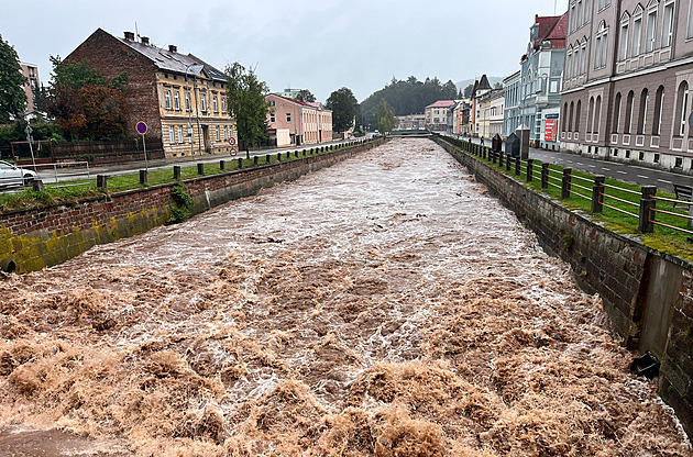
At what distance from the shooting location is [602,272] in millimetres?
9070

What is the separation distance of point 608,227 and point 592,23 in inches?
1279

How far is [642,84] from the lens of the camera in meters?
27.0

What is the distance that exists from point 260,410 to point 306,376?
102cm

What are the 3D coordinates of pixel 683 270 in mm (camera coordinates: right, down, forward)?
(4462, 561, 6398)

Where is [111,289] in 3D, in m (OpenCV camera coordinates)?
(-5.19, 1.35, 10.68)

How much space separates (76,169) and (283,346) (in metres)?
25.3

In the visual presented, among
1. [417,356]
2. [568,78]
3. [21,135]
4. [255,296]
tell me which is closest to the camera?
[417,356]

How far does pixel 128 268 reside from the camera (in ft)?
40.0

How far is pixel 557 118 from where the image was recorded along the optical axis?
4844 cm

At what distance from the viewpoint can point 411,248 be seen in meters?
14.0

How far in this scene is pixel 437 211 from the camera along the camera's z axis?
1964 cm

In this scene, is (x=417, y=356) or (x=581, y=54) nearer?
(x=417, y=356)

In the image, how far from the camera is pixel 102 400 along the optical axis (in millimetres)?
6578

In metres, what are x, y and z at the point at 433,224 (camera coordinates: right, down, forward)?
(3.09, -0.14, 17.11)

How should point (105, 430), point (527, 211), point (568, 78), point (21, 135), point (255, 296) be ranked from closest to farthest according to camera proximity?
1. point (105, 430)
2. point (255, 296)
3. point (527, 211)
4. point (21, 135)
5. point (568, 78)

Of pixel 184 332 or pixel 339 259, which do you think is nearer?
pixel 184 332

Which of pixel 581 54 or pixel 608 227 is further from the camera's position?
pixel 581 54

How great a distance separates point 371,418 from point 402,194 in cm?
1911

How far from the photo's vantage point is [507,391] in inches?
264

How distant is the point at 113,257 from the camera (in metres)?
13.2

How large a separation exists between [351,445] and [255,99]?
1157 inches

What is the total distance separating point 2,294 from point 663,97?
1117 inches
